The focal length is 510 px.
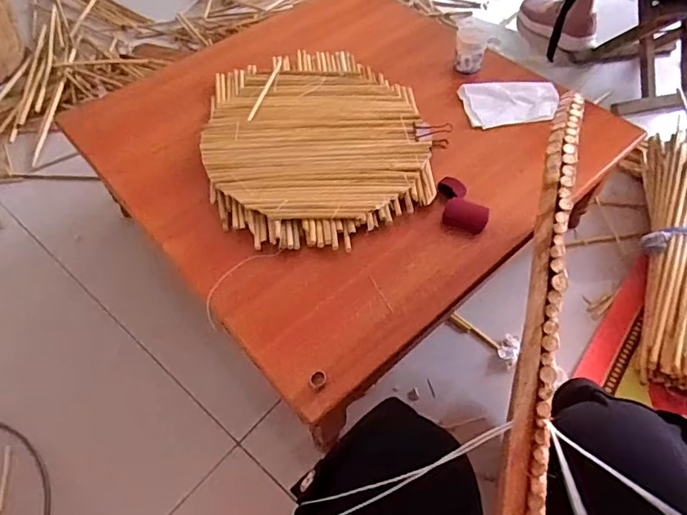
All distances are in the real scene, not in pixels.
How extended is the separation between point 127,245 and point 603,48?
127.7cm

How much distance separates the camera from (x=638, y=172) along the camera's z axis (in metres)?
1.05

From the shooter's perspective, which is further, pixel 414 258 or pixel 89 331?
pixel 89 331

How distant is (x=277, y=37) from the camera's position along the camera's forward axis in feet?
3.52

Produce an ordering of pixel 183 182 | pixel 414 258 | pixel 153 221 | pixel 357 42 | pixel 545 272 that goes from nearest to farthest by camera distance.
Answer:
1. pixel 545 272
2. pixel 414 258
3. pixel 153 221
4. pixel 183 182
5. pixel 357 42

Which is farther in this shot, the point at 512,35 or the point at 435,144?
the point at 512,35

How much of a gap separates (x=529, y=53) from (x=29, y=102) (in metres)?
1.32

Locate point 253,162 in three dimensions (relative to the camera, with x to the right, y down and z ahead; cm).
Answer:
(-13.6, -14.3, 76.4)

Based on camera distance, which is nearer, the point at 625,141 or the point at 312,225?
the point at 312,225

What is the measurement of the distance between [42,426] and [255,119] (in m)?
1.06

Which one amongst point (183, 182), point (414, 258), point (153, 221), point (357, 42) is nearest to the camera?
point (414, 258)

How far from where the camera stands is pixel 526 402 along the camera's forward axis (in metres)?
0.25

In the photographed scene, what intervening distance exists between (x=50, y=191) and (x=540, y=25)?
1329 millimetres

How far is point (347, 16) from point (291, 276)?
0.69 meters

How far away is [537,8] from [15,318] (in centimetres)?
161.3

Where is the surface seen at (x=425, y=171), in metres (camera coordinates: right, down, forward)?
(0.122, -0.128, 0.754)

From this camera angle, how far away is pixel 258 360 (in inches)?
23.94

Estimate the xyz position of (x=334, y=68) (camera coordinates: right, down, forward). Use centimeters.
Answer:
(-1.7, -34.2, 91.4)

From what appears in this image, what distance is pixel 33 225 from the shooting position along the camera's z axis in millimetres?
1119

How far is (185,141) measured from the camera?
0.92m

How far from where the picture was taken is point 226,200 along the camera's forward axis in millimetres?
736

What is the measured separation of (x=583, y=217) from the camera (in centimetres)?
101.1

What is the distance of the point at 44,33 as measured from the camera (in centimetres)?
150.6
